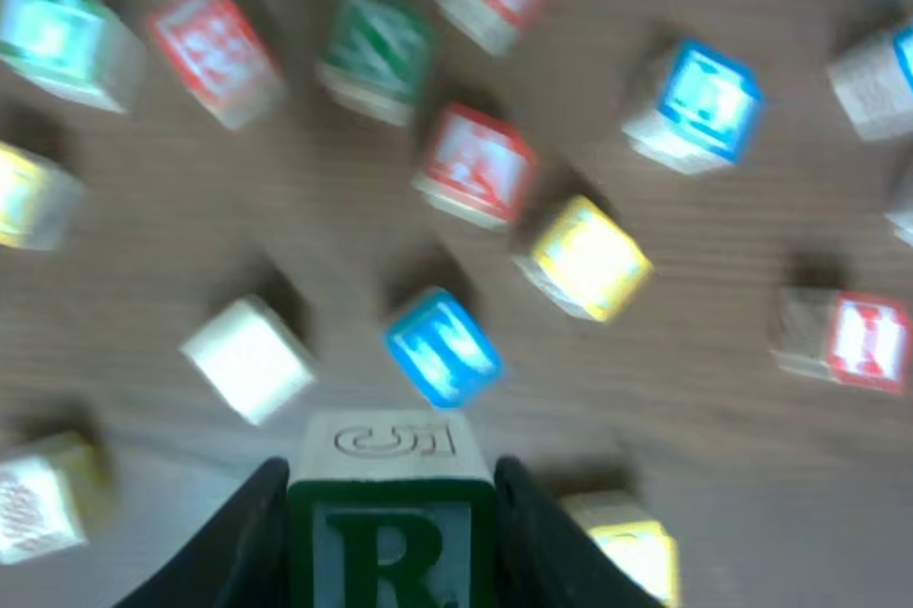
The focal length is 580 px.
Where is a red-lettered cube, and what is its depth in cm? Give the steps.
Position in the image: (475, 177)
Endpoints: (432, 149), (526, 188)
Size in pixels = sqrt((526 - 432)**2 + (188 - 149)**2) = 102 px
Real size ~ 3.7 cm
Distance = focal length * real size / size in pixels = 580 * 3.7 / 102 = 21.0 cm
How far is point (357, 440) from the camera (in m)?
0.092
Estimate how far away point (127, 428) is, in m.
0.235
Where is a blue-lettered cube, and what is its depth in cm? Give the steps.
Position in the image: (443, 351)
Endpoints: (408, 306), (476, 394)
Size in pixels = sqrt((476 - 408)**2 + (394 - 306)**2) = 111 px
Real size ~ 4.0 cm
Distance = focal length * real size / size in pixels = 580 * 4.0 / 111 = 20.9 cm
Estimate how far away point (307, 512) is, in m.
0.077
